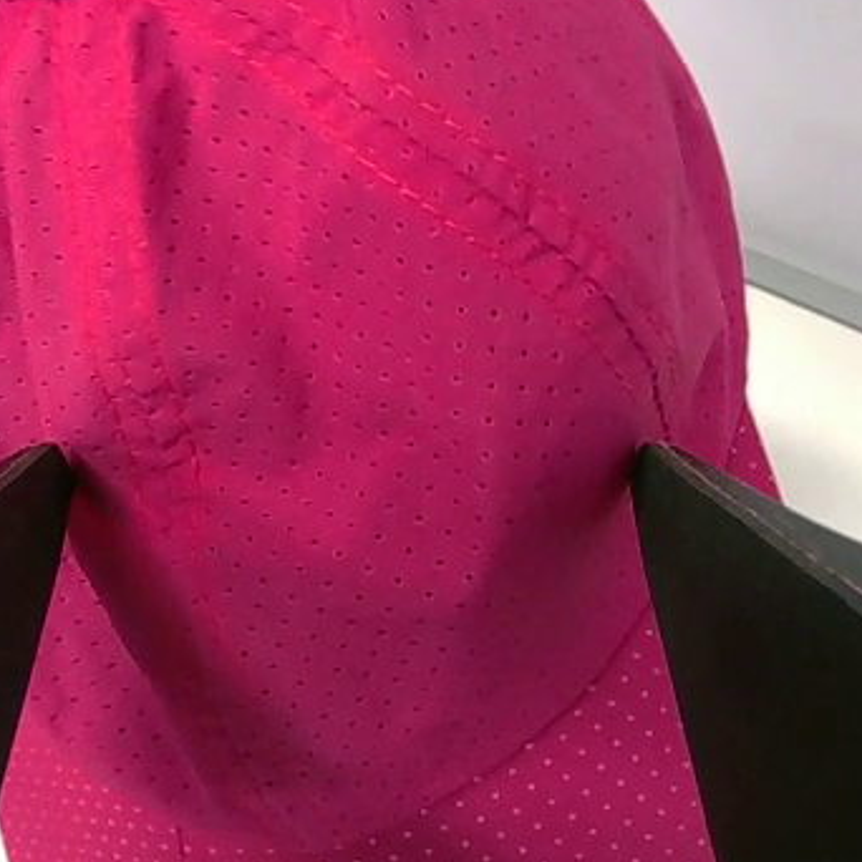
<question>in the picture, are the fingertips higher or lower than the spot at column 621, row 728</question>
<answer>Higher</answer>
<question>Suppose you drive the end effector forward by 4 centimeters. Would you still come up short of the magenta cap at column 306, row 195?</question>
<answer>No</answer>
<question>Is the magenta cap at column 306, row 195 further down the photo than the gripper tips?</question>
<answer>No</answer>
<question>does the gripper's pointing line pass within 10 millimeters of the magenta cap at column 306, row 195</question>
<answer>No</answer>
